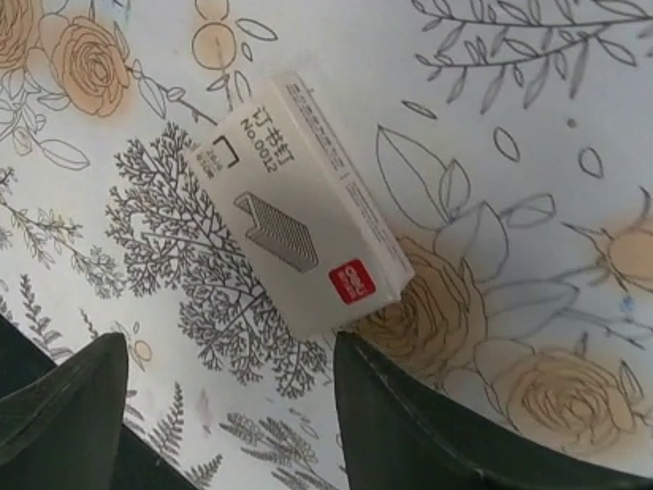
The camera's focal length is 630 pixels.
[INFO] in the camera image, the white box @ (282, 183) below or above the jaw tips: above
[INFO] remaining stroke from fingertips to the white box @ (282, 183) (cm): 2.0
